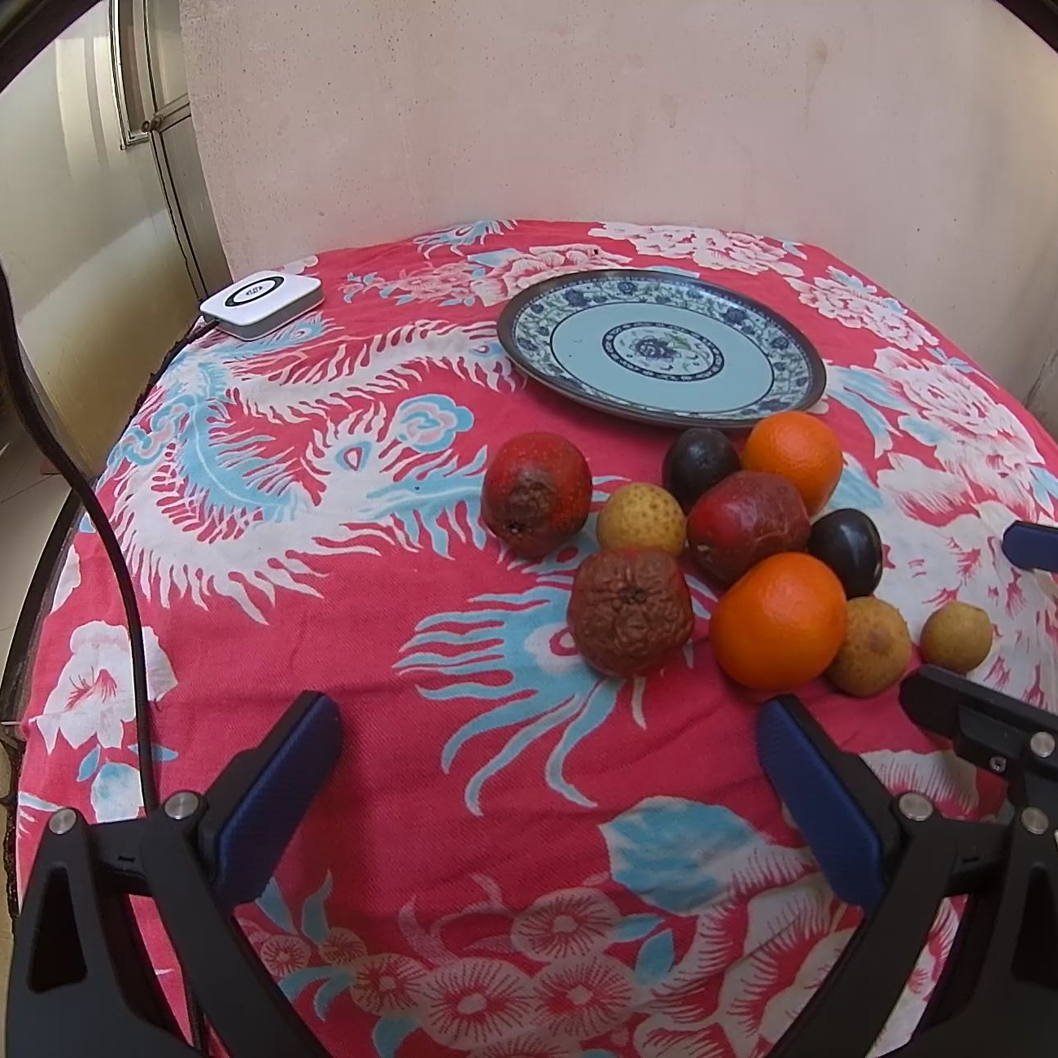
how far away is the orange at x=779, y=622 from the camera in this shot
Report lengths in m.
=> approximately 0.096 m
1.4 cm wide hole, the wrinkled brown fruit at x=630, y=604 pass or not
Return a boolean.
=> false
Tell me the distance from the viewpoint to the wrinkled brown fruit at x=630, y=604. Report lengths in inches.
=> approximately 4.1 in
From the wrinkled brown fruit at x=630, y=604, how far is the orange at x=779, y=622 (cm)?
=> approximately 3.2 cm
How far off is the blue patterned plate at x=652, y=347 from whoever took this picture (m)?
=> approximately 0.211 m
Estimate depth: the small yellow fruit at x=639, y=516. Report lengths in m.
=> approximately 0.126 m
